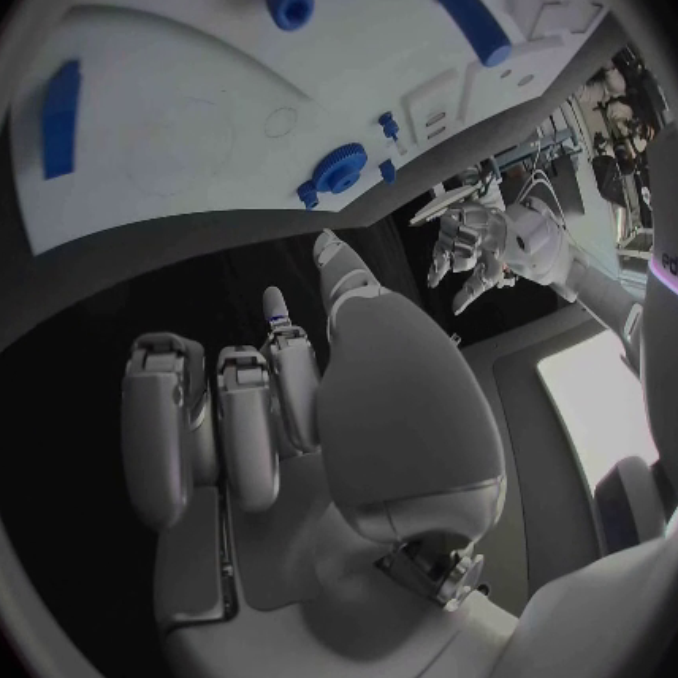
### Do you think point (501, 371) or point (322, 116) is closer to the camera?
Point (322, 116)

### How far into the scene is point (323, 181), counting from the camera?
19.0 cm

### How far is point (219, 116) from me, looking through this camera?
7.4 cm

